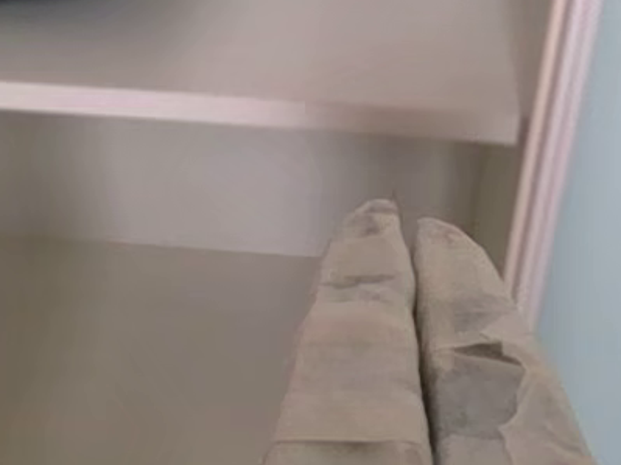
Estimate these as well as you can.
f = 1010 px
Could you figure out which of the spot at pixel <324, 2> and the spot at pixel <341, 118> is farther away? spot at pixel <324, 2>
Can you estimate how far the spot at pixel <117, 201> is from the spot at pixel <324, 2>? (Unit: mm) 577
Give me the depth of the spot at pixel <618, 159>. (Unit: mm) 507
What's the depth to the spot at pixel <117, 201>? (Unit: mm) 1197
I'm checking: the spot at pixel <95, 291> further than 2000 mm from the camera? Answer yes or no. no
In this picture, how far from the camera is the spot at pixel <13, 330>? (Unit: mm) 1097
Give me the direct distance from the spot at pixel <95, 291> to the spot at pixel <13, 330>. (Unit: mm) 106
